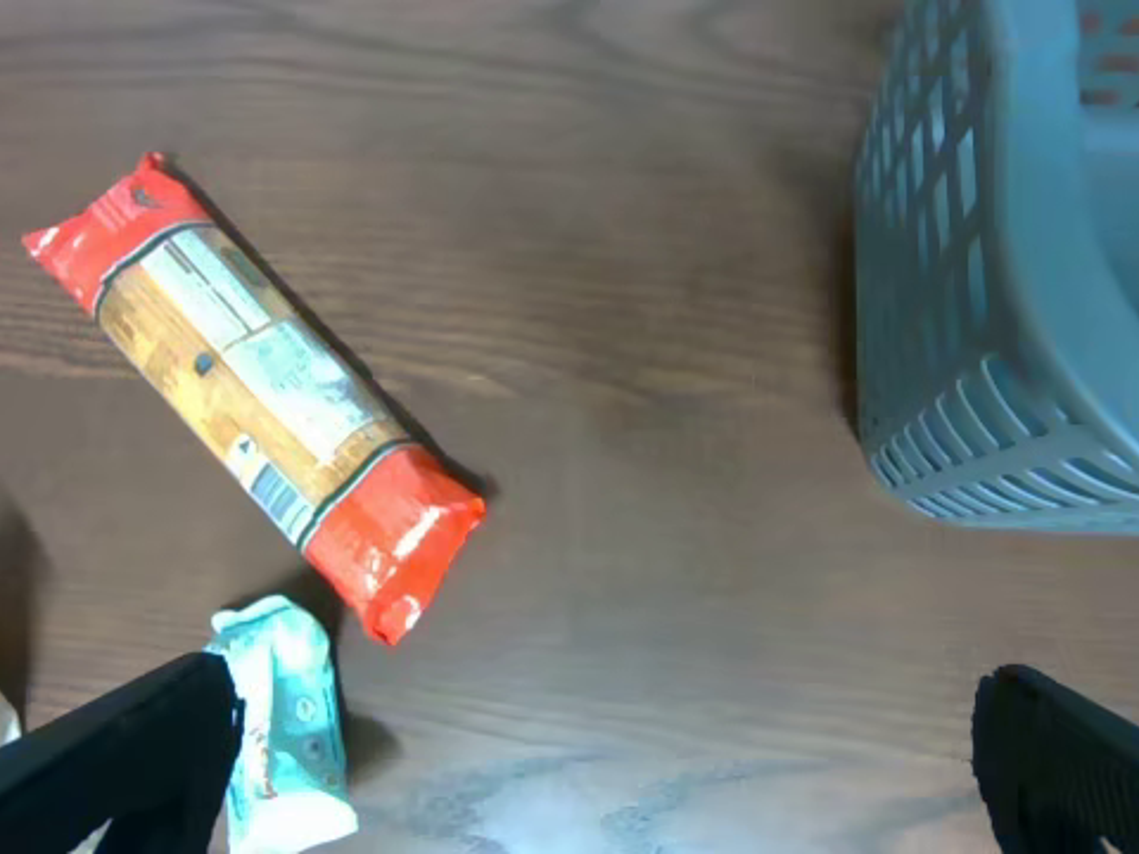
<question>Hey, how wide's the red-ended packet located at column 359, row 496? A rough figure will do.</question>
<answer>About 8 cm, judging by the image.</answer>
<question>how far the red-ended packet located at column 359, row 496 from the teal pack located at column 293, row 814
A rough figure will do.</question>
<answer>Approximately 14 cm.</answer>
